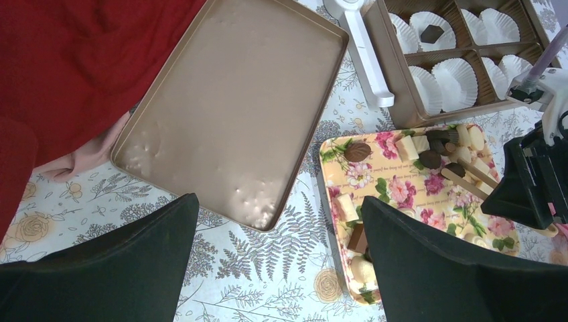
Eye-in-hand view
Operator: what is distance of the surface at x=512, y=262 to the camera
A) 0.110 meters
B) 0.066 meters
C) 0.039 meters
Robot: B
Operator: Depth of the surface at x=433, y=51 from the viewer?
A) 0.439 meters
B) 0.291 meters
Robot: A
Operator: is the surface at x=206, y=100 further away than 0.6 meters from cam
A) Yes
B) No
Robot: B
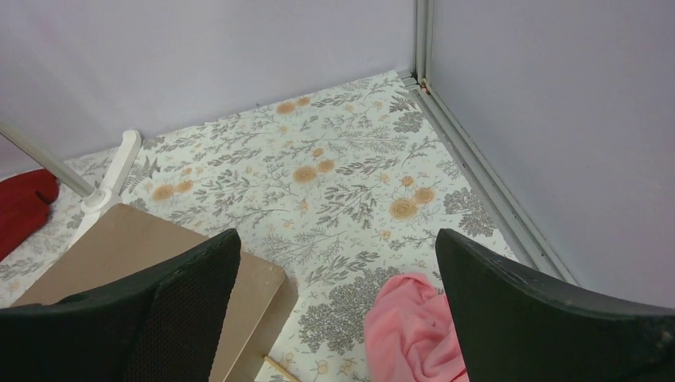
Operator: what is distance of the surface at x=315, y=122 to the camera
A) 0.387 meters
B) 1.184 meters
C) 0.677 meters
D) 2.072 meters
Robot: C
Operator: Depth of the surface at x=51, y=294 from the viewer?
A) 0.225 meters
B) 0.436 meters
Robot: B
Operator: is the surface at x=523, y=197 further away than 0.2 meters from cam
A) Yes
B) No
Robot: A
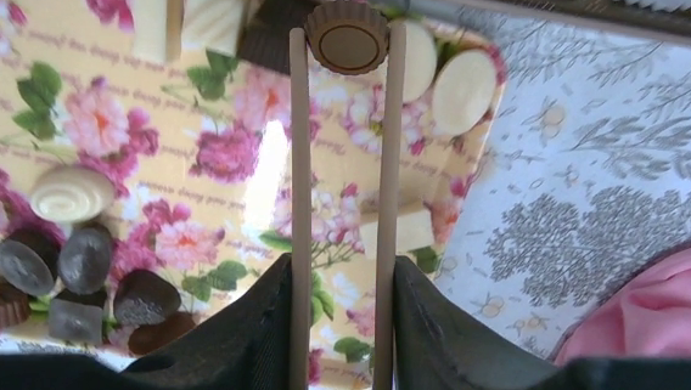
Operator: what is distance of the surface at x=191, y=344 to the camera
A) 0.038 meters
B) 0.122 meters
C) 0.056 meters
D) 0.083 meters
Robot: D
Operator: Depth of the surface at x=684, y=131 from the viewer?
A) 0.449 meters
B) 0.166 meters
C) 0.273 meters
Robot: C
Operator: is the surface at x=56, y=11 further away than 0.4 meters from cam
A) Yes
B) No
Robot: B
